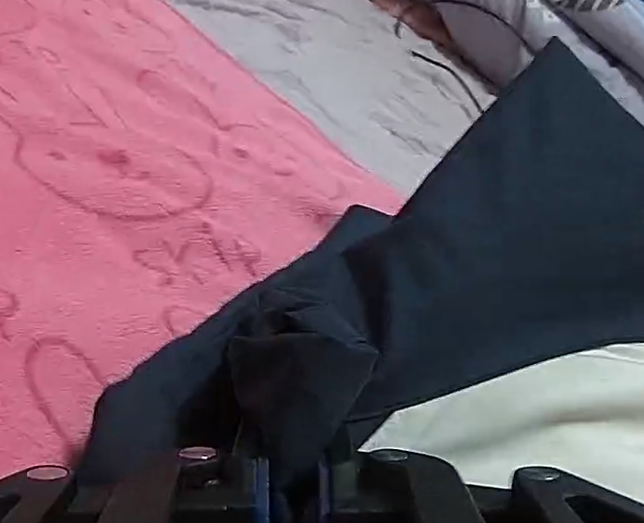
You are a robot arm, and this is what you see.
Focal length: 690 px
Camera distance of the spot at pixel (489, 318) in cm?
19.3
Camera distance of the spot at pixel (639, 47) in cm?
74.0
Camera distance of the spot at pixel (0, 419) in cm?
13.4
